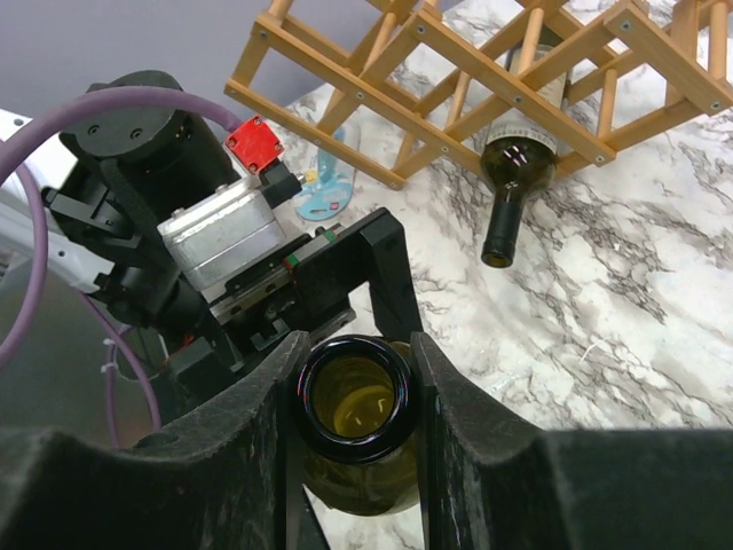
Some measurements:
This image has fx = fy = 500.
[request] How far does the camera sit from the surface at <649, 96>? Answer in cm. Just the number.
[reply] 58.0
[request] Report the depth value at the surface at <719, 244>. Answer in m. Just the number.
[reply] 0.478
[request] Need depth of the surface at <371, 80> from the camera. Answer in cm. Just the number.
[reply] 47.7
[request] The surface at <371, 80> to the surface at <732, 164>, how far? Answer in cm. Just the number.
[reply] 39.3
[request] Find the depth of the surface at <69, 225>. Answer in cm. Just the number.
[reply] 31.9
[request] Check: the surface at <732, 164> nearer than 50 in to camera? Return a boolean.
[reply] True
